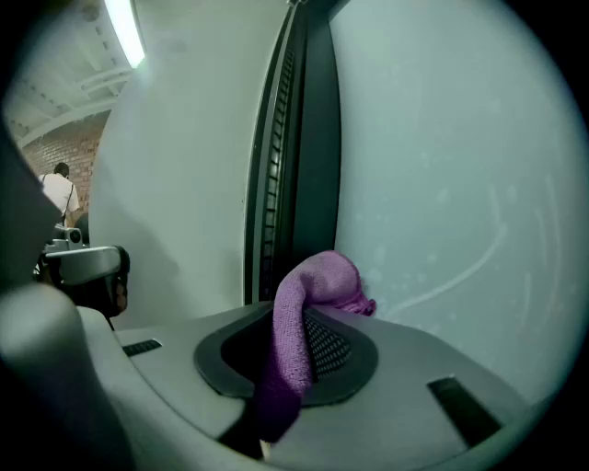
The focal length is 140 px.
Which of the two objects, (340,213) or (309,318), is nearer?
(309,318)

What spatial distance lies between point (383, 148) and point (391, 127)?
21 mm

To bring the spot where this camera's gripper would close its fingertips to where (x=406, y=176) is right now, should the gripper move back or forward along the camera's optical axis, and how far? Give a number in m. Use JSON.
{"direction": "back", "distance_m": 0.022}

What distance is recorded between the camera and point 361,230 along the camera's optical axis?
0.125m

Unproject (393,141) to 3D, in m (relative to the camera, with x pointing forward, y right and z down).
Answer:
(0.089, 0.082, -0.077)

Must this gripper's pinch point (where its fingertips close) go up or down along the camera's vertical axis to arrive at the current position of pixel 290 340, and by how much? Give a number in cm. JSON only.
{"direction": "down", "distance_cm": 1.9}

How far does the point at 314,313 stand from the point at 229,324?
0.054 meters

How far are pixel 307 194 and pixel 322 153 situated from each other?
0.047 metres

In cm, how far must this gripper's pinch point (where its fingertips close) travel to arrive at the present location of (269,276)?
2.5

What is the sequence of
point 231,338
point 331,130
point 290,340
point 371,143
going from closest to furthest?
point 231,338
point 290,340
point 371,143
point 331,130

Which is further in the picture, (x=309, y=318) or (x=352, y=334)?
(x=309, y=318)

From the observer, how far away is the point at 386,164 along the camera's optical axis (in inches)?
3.84

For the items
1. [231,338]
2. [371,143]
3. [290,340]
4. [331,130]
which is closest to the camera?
[231,338]

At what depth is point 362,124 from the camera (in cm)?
11.4

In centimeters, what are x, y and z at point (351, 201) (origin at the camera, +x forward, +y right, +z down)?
(13.4, 5.7, -3.4)

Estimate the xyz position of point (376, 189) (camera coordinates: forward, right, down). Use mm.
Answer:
(108, 72, -38)

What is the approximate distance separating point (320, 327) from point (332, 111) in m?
0.208

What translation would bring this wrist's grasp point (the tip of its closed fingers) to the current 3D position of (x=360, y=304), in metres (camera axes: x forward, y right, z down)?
(0.012, 0.070, 0.016)

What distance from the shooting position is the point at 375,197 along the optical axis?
0.360 feet

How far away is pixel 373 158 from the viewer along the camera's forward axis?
109 millimetres

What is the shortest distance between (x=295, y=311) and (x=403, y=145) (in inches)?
5.92

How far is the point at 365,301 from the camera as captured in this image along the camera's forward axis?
0.395 ft

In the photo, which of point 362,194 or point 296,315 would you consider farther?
point 362,194

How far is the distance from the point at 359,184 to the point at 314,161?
4.9cm

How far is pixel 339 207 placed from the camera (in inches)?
5.89

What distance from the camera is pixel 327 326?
2.71 inches

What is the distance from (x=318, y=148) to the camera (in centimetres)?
12.1
